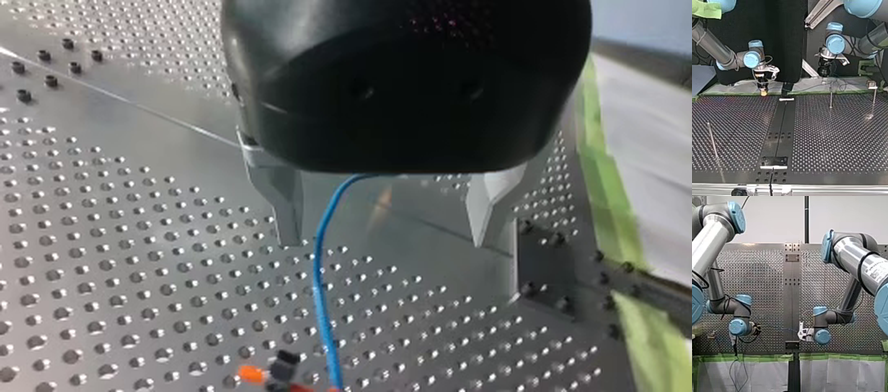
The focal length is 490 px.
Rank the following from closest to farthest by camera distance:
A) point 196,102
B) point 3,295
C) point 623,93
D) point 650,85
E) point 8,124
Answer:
point 3,295, point 8,124, point 196,102, point 623,93, point 650,85

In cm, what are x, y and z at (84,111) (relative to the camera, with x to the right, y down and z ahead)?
(-21.7, -8.1, 40.4)

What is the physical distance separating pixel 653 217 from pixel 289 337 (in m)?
0.44

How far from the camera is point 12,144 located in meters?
0.35

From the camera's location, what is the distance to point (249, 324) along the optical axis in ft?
0.99

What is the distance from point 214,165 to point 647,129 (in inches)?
25.48

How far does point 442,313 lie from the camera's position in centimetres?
35.4

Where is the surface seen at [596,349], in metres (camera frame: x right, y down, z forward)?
(0.183, 0.102, 0.372)

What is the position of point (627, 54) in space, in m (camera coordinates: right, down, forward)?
(0.533, -0.303, 0.962)

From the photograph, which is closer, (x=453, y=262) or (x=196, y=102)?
(x=453, y=262)

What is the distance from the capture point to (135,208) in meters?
0.34

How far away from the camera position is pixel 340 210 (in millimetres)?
405

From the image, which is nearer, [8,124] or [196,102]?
[8,124]

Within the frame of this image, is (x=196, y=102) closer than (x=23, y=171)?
No

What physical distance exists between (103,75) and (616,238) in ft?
1.66

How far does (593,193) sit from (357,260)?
0.32 m

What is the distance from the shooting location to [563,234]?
1.486ft

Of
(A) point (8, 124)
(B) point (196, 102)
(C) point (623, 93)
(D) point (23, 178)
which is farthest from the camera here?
(C) point (623, 93)

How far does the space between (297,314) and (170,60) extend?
313 millimetres

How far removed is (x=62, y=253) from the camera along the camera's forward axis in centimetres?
30.3

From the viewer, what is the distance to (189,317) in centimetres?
29.5

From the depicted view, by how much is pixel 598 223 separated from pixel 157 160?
418mm

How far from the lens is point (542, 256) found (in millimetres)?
428
